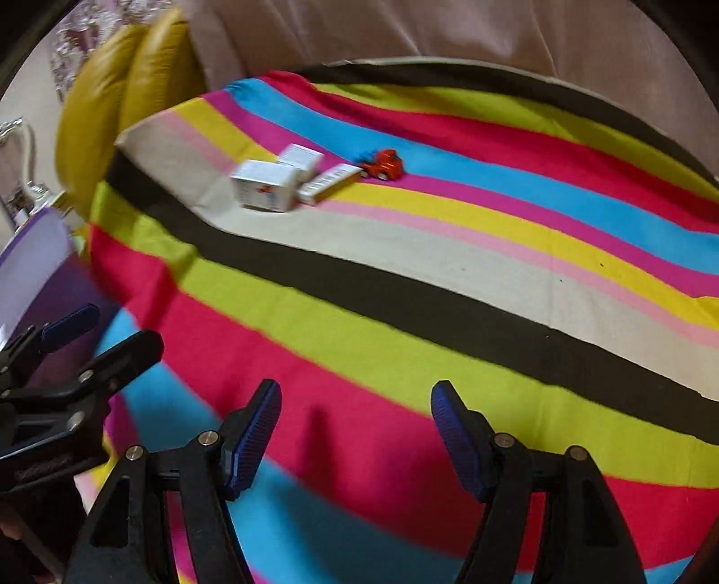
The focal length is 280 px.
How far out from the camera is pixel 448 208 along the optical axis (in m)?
0.232

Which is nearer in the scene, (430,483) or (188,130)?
(430,483)

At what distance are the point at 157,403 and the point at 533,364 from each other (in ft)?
0.803

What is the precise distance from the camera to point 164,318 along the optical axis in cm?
19.8

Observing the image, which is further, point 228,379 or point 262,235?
point 262,235

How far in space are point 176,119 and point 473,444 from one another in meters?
0.406

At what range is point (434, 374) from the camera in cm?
14.3

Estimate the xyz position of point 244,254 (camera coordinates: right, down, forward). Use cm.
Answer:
(-10.0, -4.8, 23.1)

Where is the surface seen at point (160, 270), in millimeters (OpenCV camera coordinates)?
(-187, -37, 214)

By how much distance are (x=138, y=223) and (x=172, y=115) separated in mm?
144

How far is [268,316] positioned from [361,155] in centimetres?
21.5

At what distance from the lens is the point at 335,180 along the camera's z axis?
0.269 metres

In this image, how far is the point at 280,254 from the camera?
0.730 ft

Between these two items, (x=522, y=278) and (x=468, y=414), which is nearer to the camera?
(x=468, y=414)

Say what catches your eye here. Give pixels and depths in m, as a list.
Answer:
- slim box (328, 182): 0.267 m
- toy truck (385, 164): 0.268 m
- white medicine box (265, 185): 0.248 m

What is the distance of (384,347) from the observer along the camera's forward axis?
0.516ft

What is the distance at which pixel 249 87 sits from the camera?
273mm

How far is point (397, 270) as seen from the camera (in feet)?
0.631
